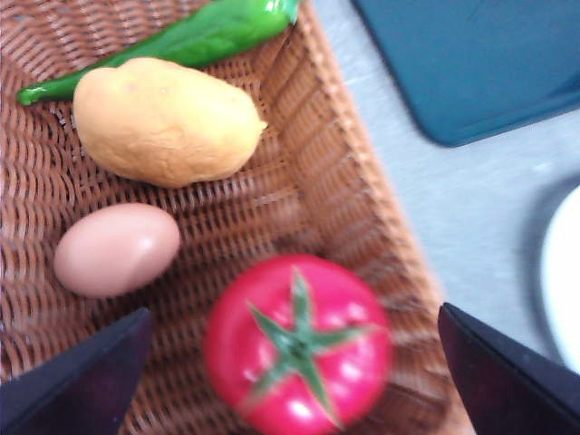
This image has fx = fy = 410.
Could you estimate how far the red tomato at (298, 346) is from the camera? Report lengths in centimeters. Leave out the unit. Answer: 16.4
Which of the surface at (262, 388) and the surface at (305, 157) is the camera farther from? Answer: surface at (305, 157)
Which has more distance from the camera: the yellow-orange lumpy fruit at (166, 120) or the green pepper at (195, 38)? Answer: green pepper
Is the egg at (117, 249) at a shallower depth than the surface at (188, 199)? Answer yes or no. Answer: Yes
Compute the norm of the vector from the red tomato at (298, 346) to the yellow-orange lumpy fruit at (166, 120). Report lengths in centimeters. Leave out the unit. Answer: 12.3
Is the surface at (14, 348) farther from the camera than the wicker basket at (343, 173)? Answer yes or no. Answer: No
